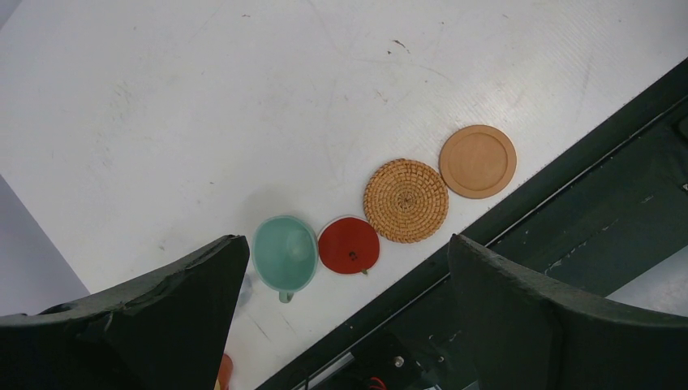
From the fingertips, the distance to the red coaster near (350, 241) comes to 13 inches.
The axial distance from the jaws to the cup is 7 inches.
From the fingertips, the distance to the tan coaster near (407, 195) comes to 12 inches.
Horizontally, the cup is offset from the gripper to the left.
